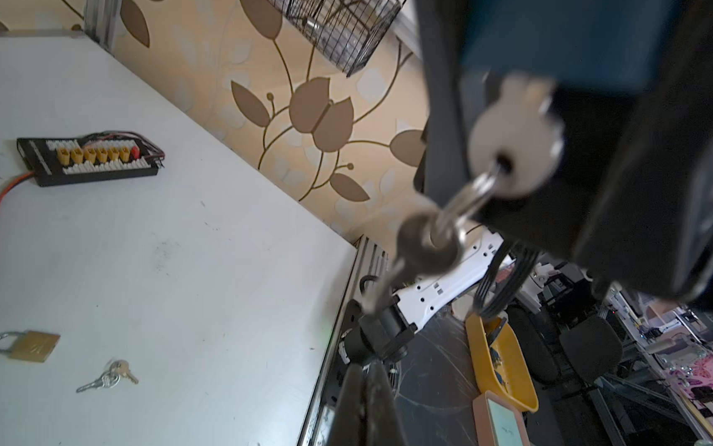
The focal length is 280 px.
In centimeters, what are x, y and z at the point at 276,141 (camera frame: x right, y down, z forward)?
(-19.5, -18.7, 69.2)

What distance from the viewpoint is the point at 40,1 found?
0.523 m

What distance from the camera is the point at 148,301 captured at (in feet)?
1.241

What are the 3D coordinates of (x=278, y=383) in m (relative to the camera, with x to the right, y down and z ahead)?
(-0.112, 0.219, 0.414)

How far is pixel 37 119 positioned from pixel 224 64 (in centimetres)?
32.2

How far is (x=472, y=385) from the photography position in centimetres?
66.2

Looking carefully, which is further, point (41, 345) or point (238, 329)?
point (238, 329)

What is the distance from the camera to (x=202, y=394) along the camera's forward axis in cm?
35.4

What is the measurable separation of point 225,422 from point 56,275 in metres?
0.255

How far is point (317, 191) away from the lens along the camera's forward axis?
73.7cm

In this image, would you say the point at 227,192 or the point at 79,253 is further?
the point at 227,192

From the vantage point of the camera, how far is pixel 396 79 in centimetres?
56.5

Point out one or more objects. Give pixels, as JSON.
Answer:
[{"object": "ring", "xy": [471, 197]}, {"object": "key", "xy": [515, 145]}]

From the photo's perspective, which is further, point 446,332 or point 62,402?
point 446,332

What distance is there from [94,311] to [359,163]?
51.3 centimetres

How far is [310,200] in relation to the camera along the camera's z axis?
754mm

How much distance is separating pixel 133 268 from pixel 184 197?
14.9 cm

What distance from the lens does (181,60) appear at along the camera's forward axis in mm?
643
